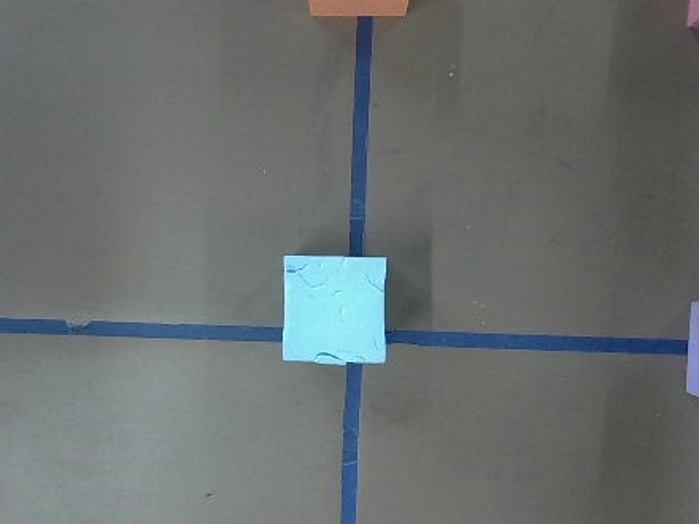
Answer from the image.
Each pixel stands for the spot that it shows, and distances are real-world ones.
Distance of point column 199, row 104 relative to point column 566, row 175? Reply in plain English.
About 24 centimeters.

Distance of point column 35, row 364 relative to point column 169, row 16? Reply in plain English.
About 24 centimeters.

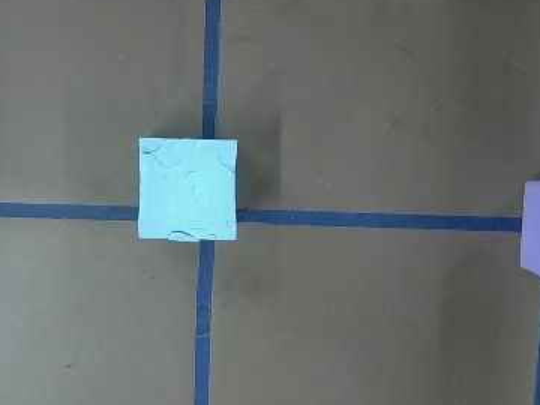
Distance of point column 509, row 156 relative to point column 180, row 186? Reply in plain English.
About 23 centimeters.

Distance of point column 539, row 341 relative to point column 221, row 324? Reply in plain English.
About 22 centimeters.

